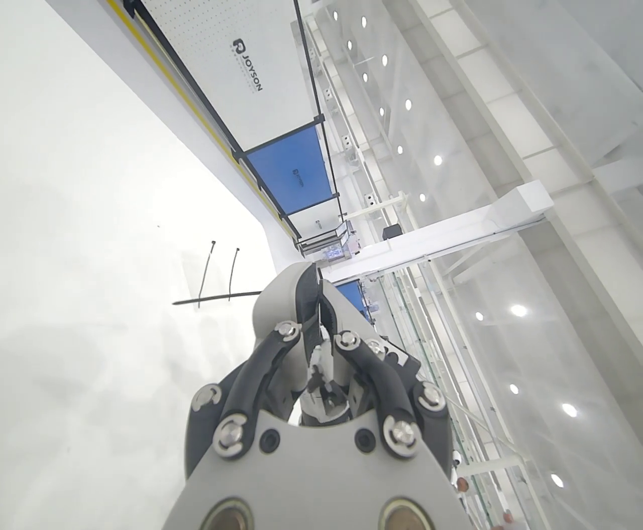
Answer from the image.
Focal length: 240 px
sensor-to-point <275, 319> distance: 0.104 m
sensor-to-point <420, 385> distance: 0.075 m
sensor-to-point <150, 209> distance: 0.293 m
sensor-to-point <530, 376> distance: 3.346 m
